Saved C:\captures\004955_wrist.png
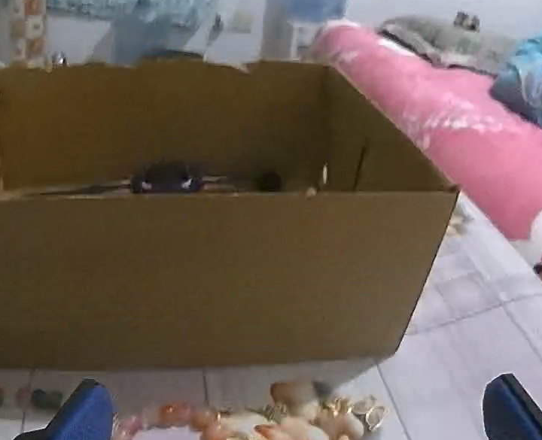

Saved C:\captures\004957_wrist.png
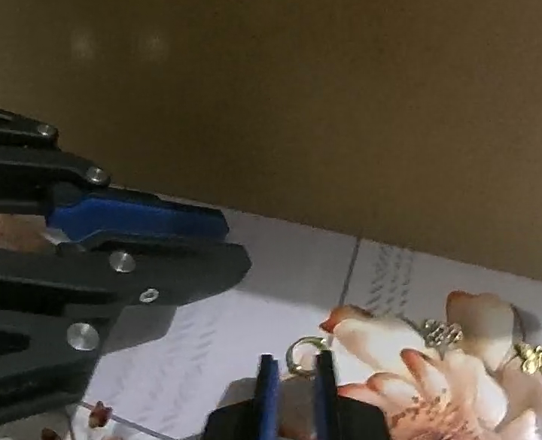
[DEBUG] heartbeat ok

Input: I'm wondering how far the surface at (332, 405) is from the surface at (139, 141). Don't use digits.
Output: twelve centimetres
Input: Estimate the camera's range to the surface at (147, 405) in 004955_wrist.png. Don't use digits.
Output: twenty-two centimetres
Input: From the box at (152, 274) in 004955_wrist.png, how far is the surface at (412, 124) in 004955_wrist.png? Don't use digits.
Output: forty-six centimetres
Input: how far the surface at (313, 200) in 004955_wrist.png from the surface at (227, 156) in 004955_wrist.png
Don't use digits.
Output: twenty-three centimetres
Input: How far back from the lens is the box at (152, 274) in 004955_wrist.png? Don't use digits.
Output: twenty centimetres
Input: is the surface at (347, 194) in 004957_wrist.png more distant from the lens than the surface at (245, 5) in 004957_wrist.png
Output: yes
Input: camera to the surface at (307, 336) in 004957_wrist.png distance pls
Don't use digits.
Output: fourteen centimetres
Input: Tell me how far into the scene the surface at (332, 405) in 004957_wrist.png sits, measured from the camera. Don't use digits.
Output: nine centimetres
